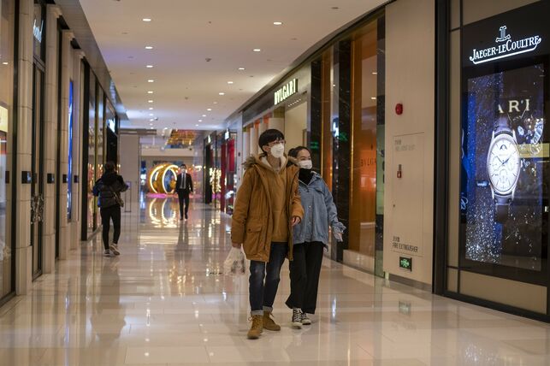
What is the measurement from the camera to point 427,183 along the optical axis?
8.41m

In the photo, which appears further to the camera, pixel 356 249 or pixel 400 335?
pixel 356 249

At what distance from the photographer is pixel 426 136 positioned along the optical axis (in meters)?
8.42

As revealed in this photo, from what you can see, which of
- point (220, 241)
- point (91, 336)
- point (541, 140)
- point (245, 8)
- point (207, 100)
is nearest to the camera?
point (91, 336)

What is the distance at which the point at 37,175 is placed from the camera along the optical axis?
340 inches

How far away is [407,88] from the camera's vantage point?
889cm

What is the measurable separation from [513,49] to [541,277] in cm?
221

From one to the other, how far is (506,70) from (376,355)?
348 cm

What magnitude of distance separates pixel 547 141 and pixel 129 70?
10.5 meters

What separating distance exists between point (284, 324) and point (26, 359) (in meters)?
2.24

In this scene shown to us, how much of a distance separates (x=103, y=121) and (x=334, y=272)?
10.5m

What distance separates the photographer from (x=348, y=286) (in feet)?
28.7

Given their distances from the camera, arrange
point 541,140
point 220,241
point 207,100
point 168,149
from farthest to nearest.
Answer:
point 168,149, point 207,100, point 220,241, point 541,140

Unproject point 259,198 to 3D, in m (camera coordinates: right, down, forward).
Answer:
(-0.12, 0.12, 5.76)

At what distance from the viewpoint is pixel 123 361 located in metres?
4.80

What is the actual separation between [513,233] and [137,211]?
71.7 ft

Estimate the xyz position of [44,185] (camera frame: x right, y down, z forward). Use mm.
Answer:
(-2944, 38, 9305)

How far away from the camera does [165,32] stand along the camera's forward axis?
11117 mm

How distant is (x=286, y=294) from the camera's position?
26.2 ft

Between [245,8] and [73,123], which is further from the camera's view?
[73,123]

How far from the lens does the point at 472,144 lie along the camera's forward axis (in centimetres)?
770

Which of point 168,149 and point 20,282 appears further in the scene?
point 168,149

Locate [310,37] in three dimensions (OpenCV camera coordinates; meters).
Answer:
(0.55, -2.27, 11.36)
